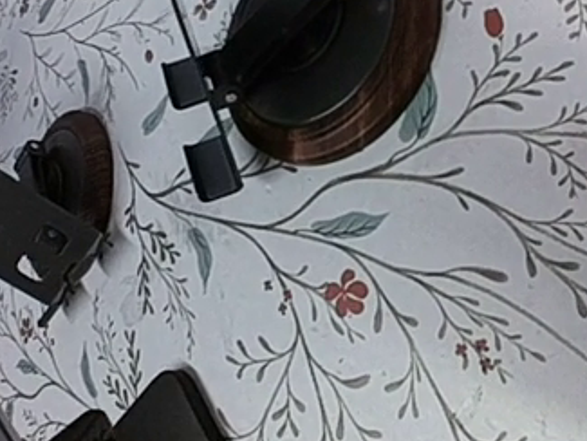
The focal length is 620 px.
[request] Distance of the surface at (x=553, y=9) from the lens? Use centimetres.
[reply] Roughly 15.4 centimetres
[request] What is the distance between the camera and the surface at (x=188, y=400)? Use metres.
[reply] Roughly 0.229 metres
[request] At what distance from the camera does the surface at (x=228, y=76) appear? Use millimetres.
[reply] Roughly 205 millimetres
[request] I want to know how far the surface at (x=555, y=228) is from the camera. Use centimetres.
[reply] Roughly 14.9 centimetres
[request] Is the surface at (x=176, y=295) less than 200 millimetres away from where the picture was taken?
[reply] No
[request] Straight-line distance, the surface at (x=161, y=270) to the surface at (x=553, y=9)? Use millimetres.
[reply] Roughly 183 millimetres
